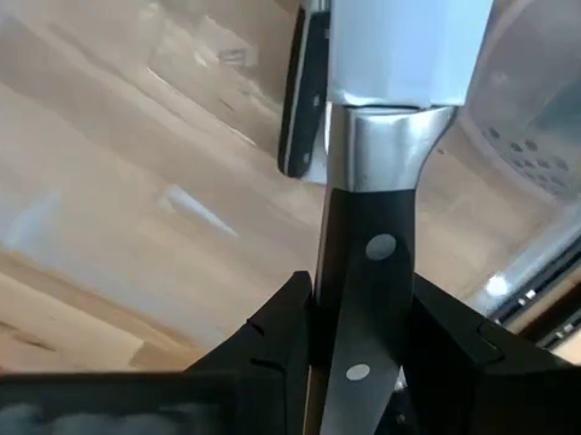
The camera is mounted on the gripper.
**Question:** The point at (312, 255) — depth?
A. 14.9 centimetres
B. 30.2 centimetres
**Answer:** B.

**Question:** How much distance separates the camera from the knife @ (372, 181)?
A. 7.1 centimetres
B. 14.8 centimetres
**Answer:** A.

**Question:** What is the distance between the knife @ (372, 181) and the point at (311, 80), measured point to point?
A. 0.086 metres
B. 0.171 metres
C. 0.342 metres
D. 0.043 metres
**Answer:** B.

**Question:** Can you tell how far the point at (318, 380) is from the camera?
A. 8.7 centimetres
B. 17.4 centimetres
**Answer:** A.

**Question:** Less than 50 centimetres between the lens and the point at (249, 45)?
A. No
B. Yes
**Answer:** B.

